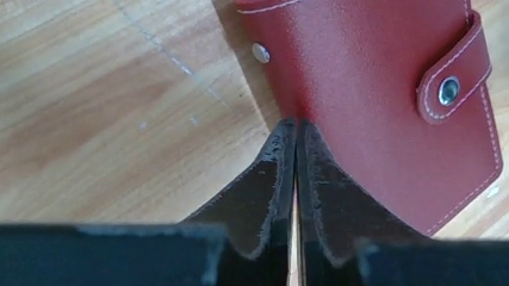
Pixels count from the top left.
If the metal snap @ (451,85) were pushed to the left in the image, would it end up nearer the photo's centre? Answer in JSON. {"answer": "yes"}
Taking the metal snap as zero, is the gripper's sideways error toward the camera's right or left? Answer in JSON. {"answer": "left"}
